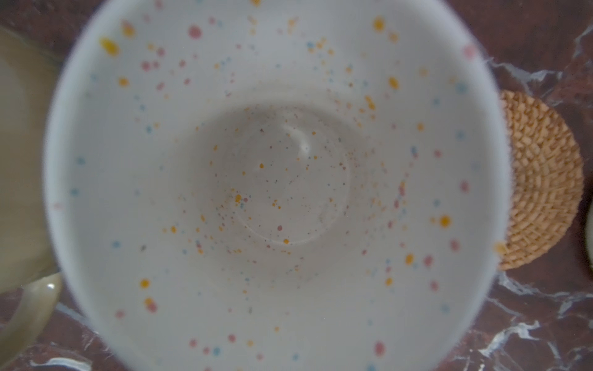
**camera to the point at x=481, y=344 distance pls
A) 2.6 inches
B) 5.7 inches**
B

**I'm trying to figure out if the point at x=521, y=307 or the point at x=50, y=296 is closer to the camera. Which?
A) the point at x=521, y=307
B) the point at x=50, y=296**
B

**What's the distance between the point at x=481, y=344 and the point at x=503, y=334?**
0.6 inches

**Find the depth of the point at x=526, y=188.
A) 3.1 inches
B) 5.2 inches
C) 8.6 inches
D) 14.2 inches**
B

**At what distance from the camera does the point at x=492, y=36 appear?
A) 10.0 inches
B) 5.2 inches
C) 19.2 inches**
B

